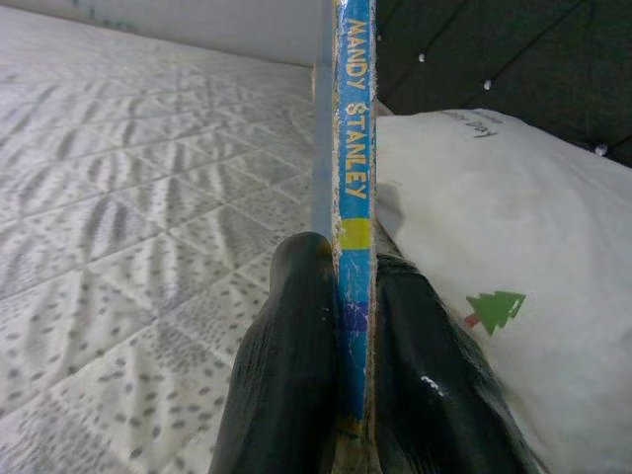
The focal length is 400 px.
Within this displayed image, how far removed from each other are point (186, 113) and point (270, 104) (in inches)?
9.50

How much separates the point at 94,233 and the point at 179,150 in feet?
0.814

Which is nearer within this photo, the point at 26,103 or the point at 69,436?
the point at 69,436

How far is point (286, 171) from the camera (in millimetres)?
673

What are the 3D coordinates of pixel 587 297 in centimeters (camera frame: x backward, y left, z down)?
(-33.1, -22.4, 5.2)

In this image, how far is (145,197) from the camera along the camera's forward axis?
0.503 meters

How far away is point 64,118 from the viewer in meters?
0.625

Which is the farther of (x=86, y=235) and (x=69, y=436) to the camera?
(x=86, y=235)

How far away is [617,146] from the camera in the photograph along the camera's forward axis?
0.564m

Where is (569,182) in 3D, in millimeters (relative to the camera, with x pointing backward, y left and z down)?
(-429, -271, -57)

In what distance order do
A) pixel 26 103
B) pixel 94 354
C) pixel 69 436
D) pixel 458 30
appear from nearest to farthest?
pixel 69 436 < pixel 94 354 < pixel 26 103 < pixel 458 30

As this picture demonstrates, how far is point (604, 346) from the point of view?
12.06 inches

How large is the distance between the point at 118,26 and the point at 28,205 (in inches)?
38.72

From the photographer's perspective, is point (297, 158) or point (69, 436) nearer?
point (69, 436)

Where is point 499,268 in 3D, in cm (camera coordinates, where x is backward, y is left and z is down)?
(-37.8, -17.2, 3.1)

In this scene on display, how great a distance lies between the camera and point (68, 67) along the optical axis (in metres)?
0.811

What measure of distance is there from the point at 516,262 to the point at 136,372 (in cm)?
34.2

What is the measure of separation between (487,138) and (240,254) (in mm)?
349

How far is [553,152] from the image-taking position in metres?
0.481

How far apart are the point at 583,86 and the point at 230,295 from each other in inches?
24.21

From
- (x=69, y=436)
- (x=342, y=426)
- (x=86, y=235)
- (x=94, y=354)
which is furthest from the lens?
(x=86, y=235)

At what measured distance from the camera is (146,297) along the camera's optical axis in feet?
1.215

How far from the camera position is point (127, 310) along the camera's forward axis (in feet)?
1.155
